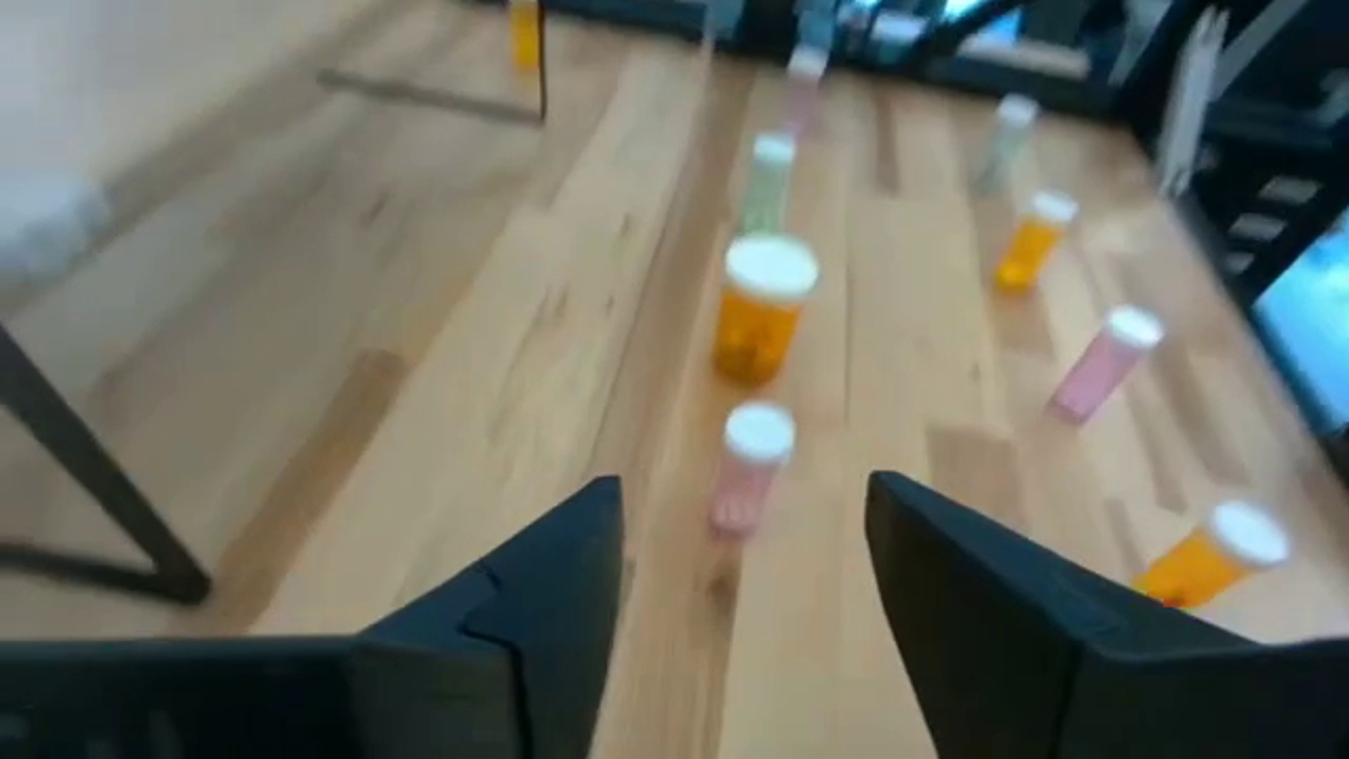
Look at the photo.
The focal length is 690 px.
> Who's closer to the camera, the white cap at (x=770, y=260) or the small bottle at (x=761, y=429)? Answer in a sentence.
In this photo, of the white cap at (x=770, y=260) and the small bottle at (x=761, y=429), the one closer to the camera is the small bottle.
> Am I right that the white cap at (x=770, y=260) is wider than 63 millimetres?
No
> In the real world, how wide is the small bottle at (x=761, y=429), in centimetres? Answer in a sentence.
The width of the small bottle at (x=761, y=429) is 2.1 centimetres.
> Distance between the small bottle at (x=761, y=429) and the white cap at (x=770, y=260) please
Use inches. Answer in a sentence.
The segment joining the small bottle at (x=761, y=429) and the white cap at (x=770, y=260) has a length of 4.0 inches.
